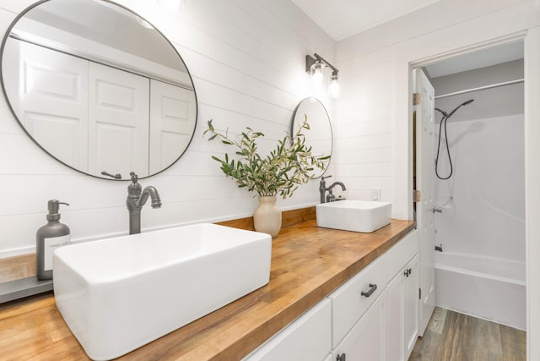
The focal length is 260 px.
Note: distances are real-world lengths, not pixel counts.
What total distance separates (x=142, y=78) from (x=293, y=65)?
1039mm

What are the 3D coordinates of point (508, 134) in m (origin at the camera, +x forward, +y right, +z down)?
(2.69, 2.45, -0.47)

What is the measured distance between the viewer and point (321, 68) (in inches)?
70.9

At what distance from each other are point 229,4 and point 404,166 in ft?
4.86

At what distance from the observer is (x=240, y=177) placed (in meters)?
1.23

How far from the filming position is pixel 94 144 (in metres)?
0.85

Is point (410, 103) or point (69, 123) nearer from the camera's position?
point (69, 123)

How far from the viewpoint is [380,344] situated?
3.89 feet

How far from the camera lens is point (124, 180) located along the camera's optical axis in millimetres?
916

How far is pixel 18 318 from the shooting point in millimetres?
572

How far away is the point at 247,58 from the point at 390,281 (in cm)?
134

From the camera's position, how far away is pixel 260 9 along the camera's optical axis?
1460 mm

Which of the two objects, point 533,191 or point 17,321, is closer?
point 17,321

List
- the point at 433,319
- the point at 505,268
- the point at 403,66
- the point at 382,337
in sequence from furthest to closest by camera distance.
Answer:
the point at 505,268
the point at 433,319
the point at 403,66
the point at 382,337

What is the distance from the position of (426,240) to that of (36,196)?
2342mm

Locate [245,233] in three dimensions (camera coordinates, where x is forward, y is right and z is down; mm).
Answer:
(850, -81, 173)

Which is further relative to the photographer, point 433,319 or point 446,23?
point 433,319

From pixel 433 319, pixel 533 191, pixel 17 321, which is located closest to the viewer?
pixel 17 321

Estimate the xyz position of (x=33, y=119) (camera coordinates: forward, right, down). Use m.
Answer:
(0.74, -0.67, -0.17)

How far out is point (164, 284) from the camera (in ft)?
1.63

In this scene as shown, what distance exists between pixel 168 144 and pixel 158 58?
1.08 ft

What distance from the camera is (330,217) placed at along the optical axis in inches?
62.1

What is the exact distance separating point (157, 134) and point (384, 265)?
1128mm
